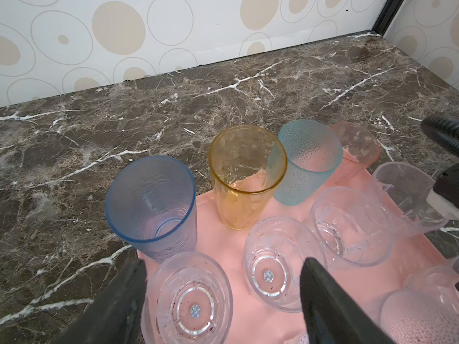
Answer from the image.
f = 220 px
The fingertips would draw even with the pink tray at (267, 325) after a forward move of 85 millimetres.
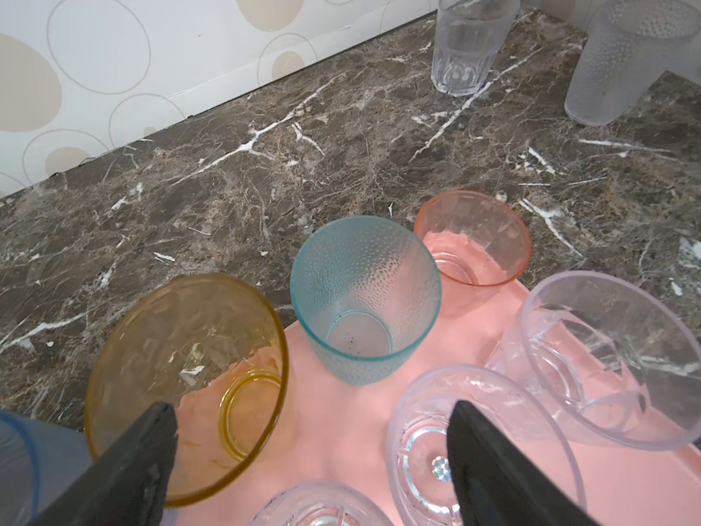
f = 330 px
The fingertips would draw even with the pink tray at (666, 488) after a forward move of 54 millimetres.
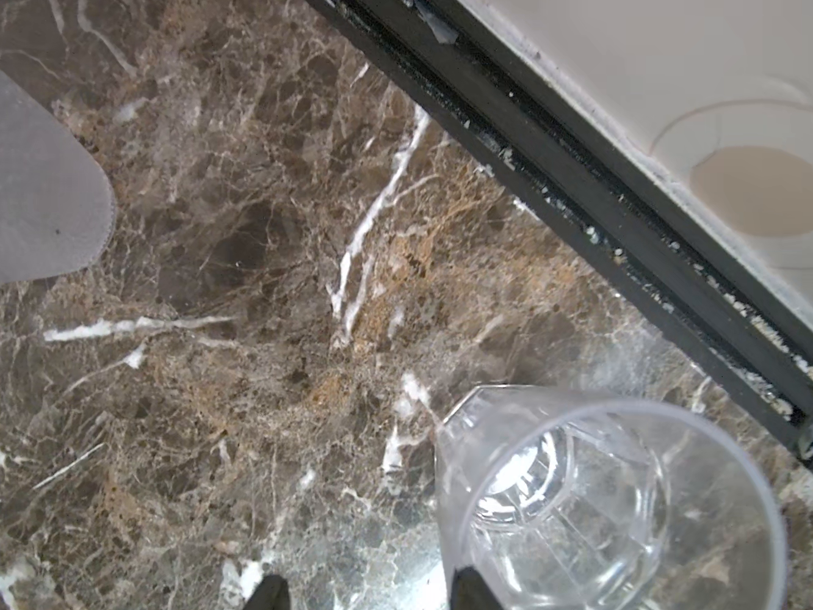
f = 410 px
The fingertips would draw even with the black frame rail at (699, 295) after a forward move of 137 millimetres.
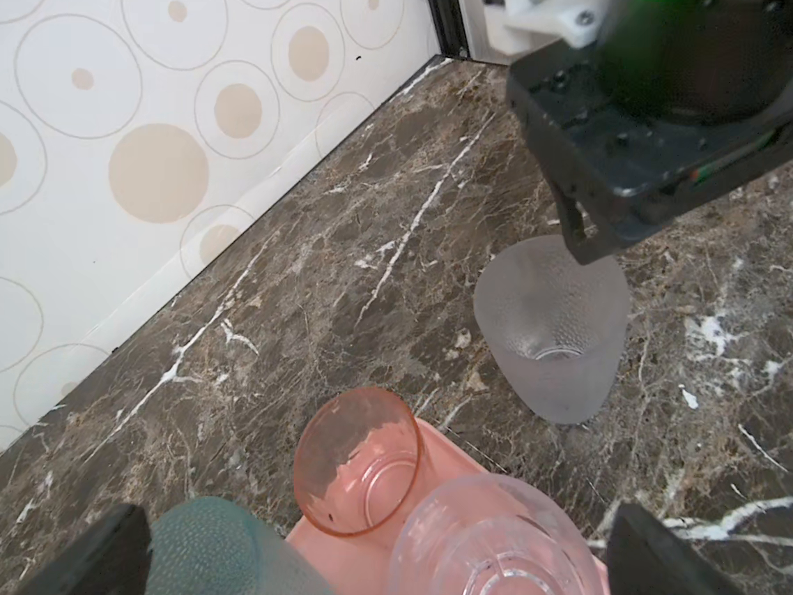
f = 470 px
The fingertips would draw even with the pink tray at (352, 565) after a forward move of 121 millimetres.
